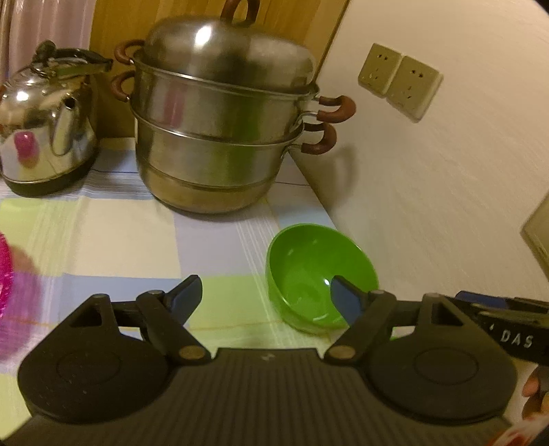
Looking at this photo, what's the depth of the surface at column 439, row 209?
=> It's roughly 300 mm from the lens.
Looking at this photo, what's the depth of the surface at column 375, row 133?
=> It's roughly 411 mm from the lens.
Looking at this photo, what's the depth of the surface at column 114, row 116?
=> It's roughly 461 mm from the lens.
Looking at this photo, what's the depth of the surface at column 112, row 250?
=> It's roughly 312 mm from the lens.
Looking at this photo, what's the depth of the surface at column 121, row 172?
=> It's roughly 428 mm from the lens.
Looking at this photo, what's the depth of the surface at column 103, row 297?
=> It's roughly 83 mm from the lens.
